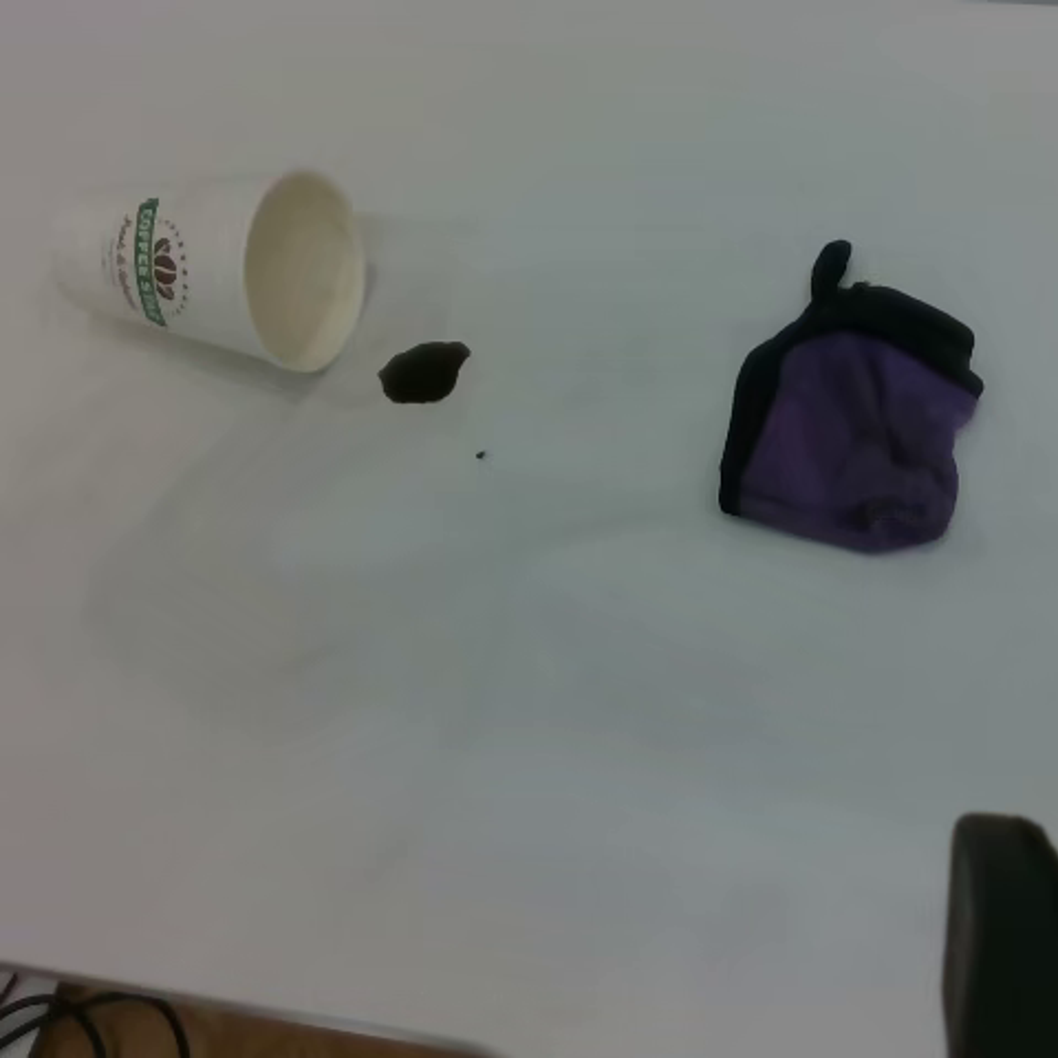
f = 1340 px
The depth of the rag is 56.3 centimeters.
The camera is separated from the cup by 56.2 centimeters.
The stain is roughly 3.7 centimeters across.
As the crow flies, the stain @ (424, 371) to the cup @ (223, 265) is 9.8 centimeters.
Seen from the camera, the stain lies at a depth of 61.7 centimeters.
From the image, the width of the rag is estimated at 10.2 centimeters.
